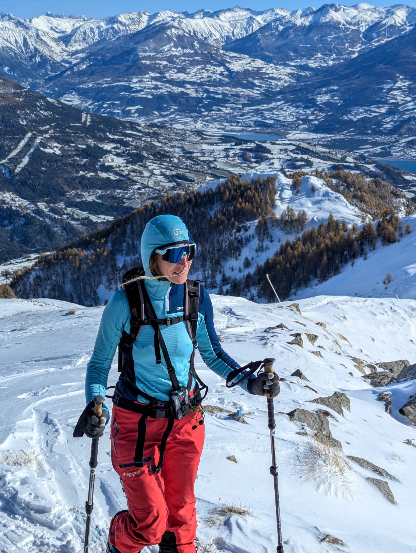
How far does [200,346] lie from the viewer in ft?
16.0

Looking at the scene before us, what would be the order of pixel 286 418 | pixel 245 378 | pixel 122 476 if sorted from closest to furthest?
pixel 122 476, pixel 245 378, pixel 286 418

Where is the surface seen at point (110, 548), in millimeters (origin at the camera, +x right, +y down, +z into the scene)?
(-935, 2612, 4152)

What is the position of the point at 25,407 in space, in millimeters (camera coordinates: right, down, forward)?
(-3644, 2625, 8641)

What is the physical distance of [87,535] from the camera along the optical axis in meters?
4.23

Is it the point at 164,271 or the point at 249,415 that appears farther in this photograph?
the point at 249,415

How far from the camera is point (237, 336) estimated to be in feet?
60.7

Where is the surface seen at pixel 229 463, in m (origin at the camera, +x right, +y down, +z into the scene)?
(0.34, 2.93, 6.78)

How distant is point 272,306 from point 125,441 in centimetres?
2775

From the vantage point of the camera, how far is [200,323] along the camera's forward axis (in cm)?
467

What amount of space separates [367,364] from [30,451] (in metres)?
17.7

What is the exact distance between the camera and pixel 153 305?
4.16m

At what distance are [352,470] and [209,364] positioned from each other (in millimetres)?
4057

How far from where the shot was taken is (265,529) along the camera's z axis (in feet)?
17.1

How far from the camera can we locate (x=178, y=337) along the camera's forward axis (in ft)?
13.9

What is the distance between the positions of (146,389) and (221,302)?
24422 mm

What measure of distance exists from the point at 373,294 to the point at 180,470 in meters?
52.5

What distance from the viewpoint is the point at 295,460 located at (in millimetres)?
7145

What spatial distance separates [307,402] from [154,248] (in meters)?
7.93

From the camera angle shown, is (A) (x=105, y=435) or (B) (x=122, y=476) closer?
(B) (x=122, y=476)

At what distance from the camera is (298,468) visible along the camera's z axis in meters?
6.93

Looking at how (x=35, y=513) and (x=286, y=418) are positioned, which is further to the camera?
(x=286, y=418)

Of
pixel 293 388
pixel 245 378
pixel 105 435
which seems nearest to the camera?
pixel 245 378
